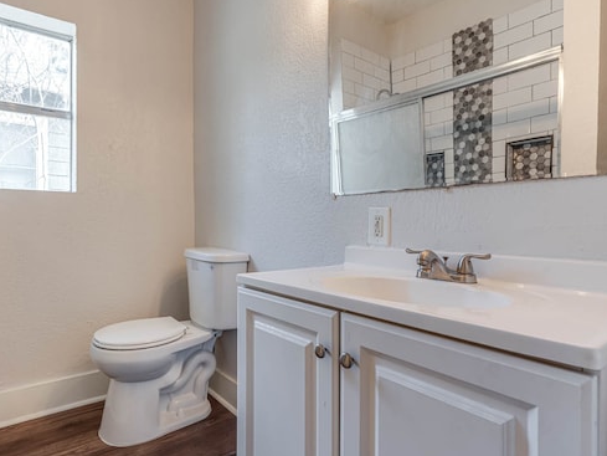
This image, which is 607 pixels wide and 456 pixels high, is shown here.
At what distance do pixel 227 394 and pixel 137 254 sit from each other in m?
0.89

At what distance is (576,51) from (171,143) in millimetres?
1829

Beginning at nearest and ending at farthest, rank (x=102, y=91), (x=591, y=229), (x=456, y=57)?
(x=591, y=229)
(x=456, y=57)
(x=102, y=91)

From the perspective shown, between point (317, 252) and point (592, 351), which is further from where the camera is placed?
point (317, 252)

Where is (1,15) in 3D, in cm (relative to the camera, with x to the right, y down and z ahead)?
(-146, -103, 162)

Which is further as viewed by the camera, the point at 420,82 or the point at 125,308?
the point at 125,308

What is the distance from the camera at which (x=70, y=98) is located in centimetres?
184

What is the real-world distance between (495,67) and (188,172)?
1.66 m

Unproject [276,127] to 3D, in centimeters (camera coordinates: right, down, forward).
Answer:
(-13, -45, 162)

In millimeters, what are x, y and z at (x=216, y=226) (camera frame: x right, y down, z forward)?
(-488, -8, 2007)

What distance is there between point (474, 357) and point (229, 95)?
5.58ft

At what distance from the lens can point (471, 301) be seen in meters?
0.95

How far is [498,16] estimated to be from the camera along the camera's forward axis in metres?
1.02

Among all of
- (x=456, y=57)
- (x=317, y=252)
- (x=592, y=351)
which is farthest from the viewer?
(x=317, y=252)

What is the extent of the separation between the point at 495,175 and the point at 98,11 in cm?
202

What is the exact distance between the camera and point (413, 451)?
68 cm

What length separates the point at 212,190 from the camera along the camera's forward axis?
2.03 meters

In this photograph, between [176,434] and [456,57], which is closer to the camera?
[456,57]

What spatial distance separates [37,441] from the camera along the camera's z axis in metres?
1.49

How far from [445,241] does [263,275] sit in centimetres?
53

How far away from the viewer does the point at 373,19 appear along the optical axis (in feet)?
4.30

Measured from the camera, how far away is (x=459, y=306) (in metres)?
0.96

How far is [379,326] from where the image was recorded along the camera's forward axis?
0.74 m
